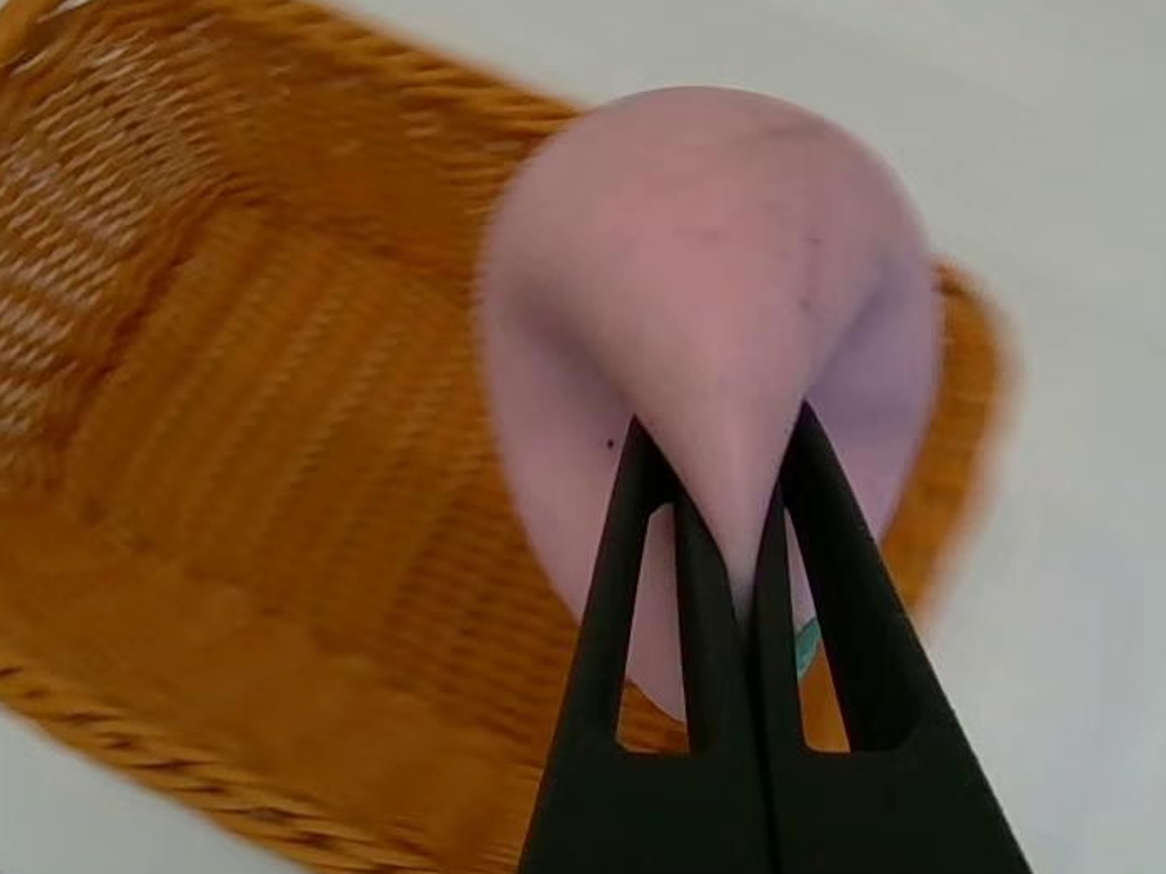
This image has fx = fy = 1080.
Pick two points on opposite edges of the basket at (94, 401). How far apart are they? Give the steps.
Actual size ≈ 19.9 cm
Edges: (73, 747), (440, 57)
Size in the image = √((440 - 73)² + (747 - 57)²) = 782 px
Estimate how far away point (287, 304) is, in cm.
36.1
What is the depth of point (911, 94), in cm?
37.7
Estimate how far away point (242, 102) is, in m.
0.328
